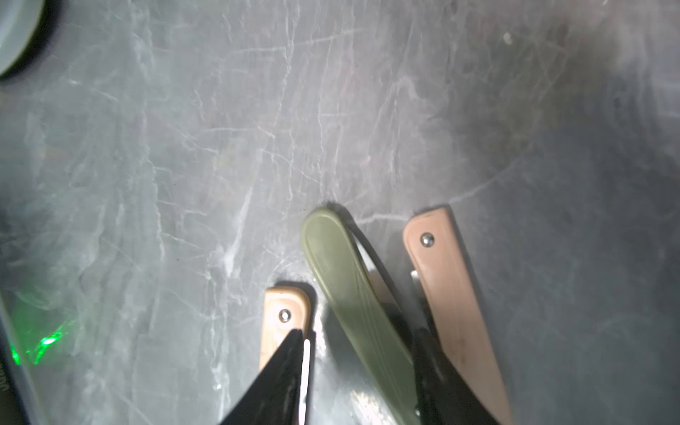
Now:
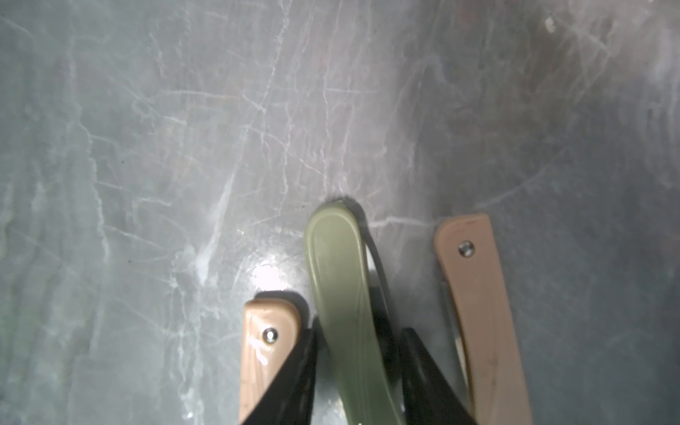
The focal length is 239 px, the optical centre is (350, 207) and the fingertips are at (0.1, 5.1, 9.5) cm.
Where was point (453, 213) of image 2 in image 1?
[430, 207]
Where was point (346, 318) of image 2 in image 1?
[341, 299]
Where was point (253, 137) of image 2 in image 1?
[266, 158]
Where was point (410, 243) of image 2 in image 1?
[394, 236]
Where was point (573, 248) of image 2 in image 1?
[551, 234]
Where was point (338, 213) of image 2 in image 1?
[326, 215]
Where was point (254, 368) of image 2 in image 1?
[271, 343]
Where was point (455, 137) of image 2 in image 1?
[429, 142]
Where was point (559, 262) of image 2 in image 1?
[538, 248]
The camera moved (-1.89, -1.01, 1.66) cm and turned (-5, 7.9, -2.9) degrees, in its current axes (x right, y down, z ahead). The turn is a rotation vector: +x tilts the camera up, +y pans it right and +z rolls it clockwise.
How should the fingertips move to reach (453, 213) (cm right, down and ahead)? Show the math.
Match in image 1: (430, 207)
Lens distortion: small
Corrected for the turn = (430, 207) rotated by (5, -7.9, 2.9) degrees = (395, 190)
Disparity in x = 395 - 453 = -58 px
Pixels from centre = 395 - 350 = 45 px
Depth = (focal length · move right - pixels from centre · move ahead) / disparity = (239 · (-1.89) - 45 · 1.66) / (-58) = (-451.71 - 74.7) / (-58) = -526.41 / (-58) = 9.1 cm
Right of the camera = (x - centre x) · depth / focal length = (453 - 350) · 9.1 / 239 = 3.9 cm
Down from the camera = (y - centre y) · depth / focal length = (213 - 207) · 9.1 / 239 = 0.2 cm
From the fingertips = (right, down, depth) - fingertips = (3.9, 0.2, 9.1) - (0.1, 5.1, 9.5) = (3.8, -4.9, -0.4) cm
Between the fingers? no
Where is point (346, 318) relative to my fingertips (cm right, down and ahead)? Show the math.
Match in image 1: (341, 299)
Lens distortion: small
Corrected for the turn = (341, 299) rotated by (5, -7.9, 2.9) degrees = (304, 276)
Disparity in x = 304 - 346 = -42 px
Pixels from centre = 304 - 350 = -46 px
Depth = (focal length · move right - pixels from centre · move ahead) / disparity = (239 · (-1.89) - (-46) · 1.66) / (-42) = (-451.71 - (-76.36)) / (-42) = -375.35 / (-42) = 8.9 cm
Right of the camera ≈ -0.1 cm
Down from the camera ≈ 3.9 cm
From the fingertips = (right, down, depth) - fingertips = (-0.1, 3.9, 8.9) - (0.1, 5.1, 9.5) = (-0.2, -1.2, -0.6) cm
Between the fingers? maybe
